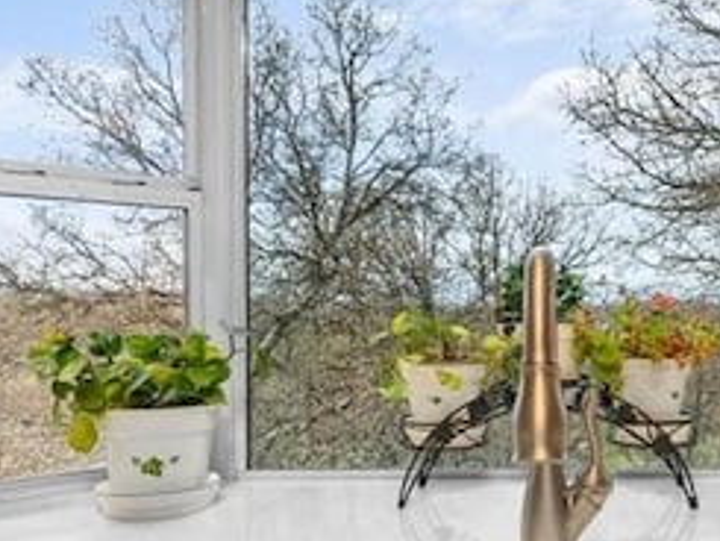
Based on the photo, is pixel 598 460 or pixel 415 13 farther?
pixel 415 13

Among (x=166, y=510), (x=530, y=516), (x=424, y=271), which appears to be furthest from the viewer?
(x=424, y=271)

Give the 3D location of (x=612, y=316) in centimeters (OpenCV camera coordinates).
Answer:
(46, 8, 166)

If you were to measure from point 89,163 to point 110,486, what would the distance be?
0.58 m

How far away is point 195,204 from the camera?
72.0 inches

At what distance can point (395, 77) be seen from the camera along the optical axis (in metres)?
1.83

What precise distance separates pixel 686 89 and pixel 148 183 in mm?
994

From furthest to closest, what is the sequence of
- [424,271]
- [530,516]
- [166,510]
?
[424,271]
[166,510]
[530,516]

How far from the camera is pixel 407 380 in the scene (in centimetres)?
166

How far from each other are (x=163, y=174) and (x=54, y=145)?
0.18 m

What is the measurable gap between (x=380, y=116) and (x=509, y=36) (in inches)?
11.2

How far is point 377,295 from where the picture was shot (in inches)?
70.9

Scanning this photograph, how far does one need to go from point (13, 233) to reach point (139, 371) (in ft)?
1.16

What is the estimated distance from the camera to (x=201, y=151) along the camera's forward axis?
1845 millimetres

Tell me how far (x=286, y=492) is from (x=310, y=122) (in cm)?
69

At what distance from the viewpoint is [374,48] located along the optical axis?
184 cm

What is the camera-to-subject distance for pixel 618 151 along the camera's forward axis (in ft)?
5.71

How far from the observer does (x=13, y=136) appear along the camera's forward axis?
1.72m

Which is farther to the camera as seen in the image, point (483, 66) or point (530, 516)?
point (483, 66)

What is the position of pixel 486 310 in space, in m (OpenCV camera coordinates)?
(0.24, 0.08, 1.76)

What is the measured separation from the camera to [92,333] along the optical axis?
1.65 meters

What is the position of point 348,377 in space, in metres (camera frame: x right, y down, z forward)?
(-0.01, 0.20, 1.79)
